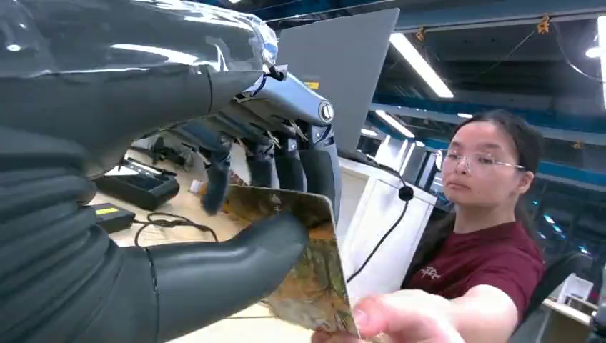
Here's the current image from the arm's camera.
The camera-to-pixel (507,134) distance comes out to 61cm.
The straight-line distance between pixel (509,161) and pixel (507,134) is 5cm.
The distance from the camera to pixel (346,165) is 52cm.
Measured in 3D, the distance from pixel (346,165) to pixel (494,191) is 33cm.
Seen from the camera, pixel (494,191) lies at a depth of 62cm.
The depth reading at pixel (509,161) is 61cm.
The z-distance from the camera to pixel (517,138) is 61cm.
